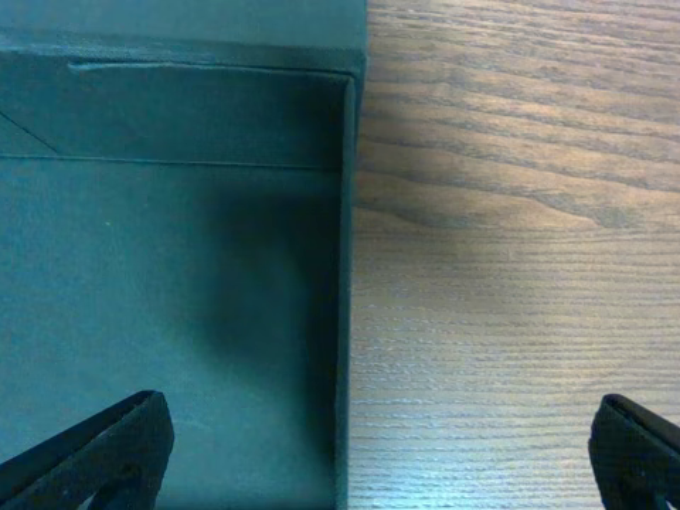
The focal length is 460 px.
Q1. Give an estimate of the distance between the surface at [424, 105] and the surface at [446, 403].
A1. around 135 mm

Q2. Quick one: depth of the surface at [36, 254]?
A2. around 199 mm

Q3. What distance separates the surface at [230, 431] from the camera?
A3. around 191 mm

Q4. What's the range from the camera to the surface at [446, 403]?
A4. around 194 mm

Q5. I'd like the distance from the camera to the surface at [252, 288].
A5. around 198 mm

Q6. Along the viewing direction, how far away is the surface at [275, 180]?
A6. around 205 mm

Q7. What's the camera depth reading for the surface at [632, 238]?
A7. around 206 mm

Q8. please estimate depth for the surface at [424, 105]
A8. around 213 mm

